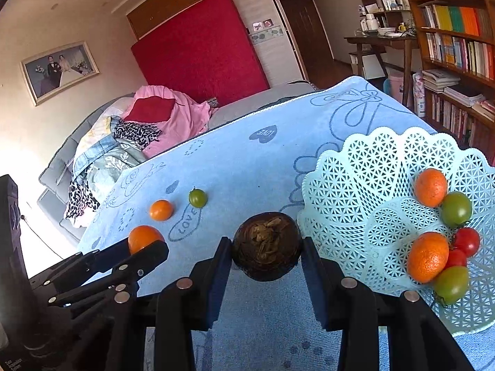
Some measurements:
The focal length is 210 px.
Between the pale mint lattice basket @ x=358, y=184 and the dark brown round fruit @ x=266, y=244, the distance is 14 cm.
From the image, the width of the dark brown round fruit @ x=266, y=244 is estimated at 4 cm.
